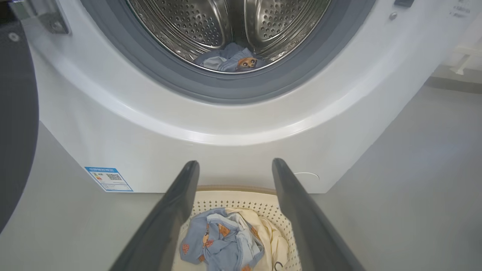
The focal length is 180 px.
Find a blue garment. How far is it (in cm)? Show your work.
Pixel: (221, 244)
Opposite edges: (189, 228), (261, 257)
Span in the image = √((261 − 189)² + (257 − 228)²) = 78 px
True span ≈ 15.8 cm
Depth = focal length × true span / span in the image = 180 × 15.8 / 78 = 36.5 cm
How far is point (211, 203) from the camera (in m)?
0.379
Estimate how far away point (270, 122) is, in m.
0.315
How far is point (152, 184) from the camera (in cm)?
41.5
